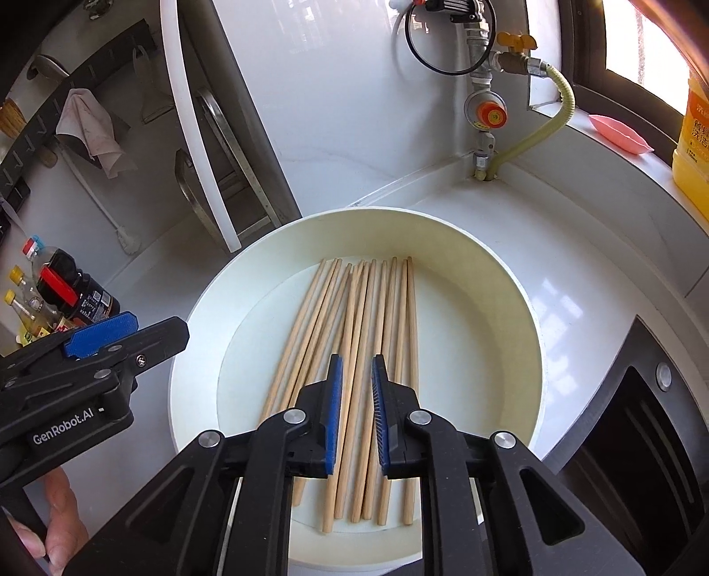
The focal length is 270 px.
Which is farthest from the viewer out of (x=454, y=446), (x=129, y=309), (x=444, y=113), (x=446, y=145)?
(x=129, y=309)

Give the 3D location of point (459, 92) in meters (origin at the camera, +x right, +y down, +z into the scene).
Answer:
(0.142, -0.287, 0.272)

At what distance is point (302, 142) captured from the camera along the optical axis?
23.4 centimetres

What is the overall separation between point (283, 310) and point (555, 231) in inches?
14.21

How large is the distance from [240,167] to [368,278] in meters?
0.18

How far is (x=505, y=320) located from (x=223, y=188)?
1.636 ft

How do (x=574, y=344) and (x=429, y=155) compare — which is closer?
(x=574, y=344)

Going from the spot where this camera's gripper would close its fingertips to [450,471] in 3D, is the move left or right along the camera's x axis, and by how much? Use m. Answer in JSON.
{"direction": "right", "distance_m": 0.022}

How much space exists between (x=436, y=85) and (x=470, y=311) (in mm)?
282

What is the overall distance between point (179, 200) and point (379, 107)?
1.284ft

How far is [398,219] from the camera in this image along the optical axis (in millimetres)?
243

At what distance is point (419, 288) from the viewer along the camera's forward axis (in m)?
0.25

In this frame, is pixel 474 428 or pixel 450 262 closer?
pixel 474 428

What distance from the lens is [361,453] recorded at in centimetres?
17.9

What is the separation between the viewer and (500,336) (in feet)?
0.67

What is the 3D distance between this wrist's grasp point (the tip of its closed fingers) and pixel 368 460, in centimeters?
9.3

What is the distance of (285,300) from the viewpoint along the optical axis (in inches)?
10.98

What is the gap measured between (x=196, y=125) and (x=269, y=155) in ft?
0.29

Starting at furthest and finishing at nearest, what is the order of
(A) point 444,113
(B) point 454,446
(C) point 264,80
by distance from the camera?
(A) point 444,113 → (C) point 264,80 → (B) point 454,446

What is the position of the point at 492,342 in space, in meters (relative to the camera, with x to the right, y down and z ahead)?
(0.115, 0.035, 0.209)

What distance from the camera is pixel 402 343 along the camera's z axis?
221 millimetres

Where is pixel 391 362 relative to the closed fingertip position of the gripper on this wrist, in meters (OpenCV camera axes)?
(0.028, 0.013, 0.089)

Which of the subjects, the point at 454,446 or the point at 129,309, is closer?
the point at 454,446

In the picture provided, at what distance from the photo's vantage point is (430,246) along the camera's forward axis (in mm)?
245

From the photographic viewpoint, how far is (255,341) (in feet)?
0.85

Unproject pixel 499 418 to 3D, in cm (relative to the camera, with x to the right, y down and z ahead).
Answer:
(10.9, 8.9, 17.4)

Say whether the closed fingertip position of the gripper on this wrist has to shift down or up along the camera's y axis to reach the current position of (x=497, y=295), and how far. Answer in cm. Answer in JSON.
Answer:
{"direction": "up", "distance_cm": 4.2}
